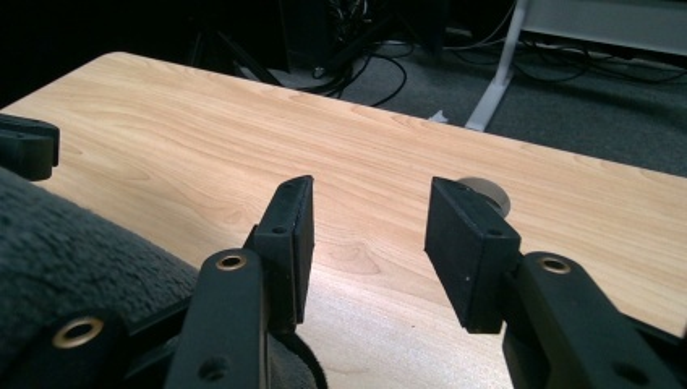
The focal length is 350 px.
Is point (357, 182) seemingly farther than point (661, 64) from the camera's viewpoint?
No

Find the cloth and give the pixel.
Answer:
[73,243]

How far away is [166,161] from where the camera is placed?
0.337 metres

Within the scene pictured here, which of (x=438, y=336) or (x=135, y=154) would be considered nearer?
(x=438, y=336)

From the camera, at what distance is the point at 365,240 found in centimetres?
25.8

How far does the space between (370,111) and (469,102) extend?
117.3 centimetres

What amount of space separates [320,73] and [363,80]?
0.651ft

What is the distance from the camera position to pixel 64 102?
1.400 ft

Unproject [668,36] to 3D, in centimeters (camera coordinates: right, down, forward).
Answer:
(102.2, -49.6, 110.3)

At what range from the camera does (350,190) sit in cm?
29.3

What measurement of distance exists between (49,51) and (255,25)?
67.6 centimetres

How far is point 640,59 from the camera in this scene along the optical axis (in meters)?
1.467

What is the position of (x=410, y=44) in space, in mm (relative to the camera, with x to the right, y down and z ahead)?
(341, -753, 1767)

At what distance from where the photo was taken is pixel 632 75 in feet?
4.714

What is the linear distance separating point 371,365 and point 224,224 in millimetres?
154

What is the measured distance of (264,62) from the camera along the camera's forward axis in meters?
1.493

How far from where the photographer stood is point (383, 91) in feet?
4.950

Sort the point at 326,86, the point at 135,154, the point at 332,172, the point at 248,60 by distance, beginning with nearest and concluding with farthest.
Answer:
the point at 332,172 < the point at 135,154 < the point at 248,60 < the point at 326,86
